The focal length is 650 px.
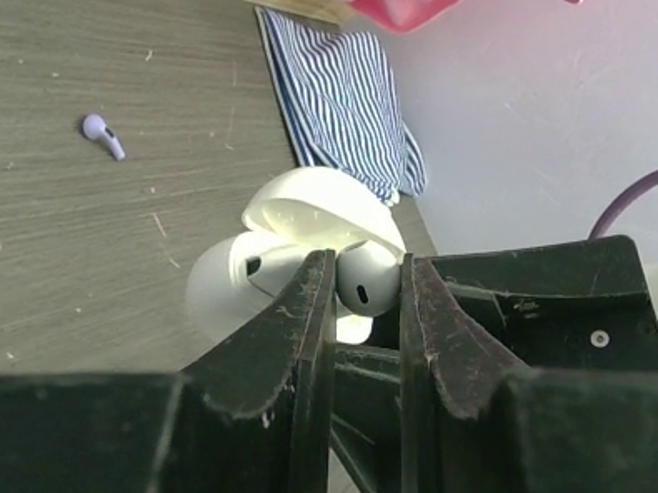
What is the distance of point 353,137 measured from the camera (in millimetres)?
643

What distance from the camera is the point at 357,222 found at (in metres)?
0.151

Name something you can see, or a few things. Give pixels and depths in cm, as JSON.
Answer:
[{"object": "white earbud", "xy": [368, 282], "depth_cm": 14.4}, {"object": "lilac earbud", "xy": [102, 134], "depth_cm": 40.3}]

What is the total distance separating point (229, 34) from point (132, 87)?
14.7cm

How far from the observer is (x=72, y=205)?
37.9 centimetres

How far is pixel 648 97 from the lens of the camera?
654 mm

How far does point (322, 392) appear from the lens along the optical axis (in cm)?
9.8

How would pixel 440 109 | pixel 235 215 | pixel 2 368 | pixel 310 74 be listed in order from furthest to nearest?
1. pixel 440 109
2. pixel 310 74
3. pixel 235 215
4. pixel 2 368

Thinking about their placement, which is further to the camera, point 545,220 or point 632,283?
point 545,220

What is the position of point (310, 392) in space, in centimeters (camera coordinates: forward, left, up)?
(8.1, 0.2, -1.8)

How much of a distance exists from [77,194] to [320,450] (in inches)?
12.83

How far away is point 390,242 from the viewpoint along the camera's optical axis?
0.498 ft

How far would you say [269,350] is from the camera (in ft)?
0.302

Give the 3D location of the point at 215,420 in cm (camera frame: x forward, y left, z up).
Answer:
(4.3, 0.7, -1.1)

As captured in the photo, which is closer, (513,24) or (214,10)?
(214,10)

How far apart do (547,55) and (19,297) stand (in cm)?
59.2

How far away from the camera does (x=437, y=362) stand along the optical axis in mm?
87

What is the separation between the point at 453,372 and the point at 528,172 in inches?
27.36
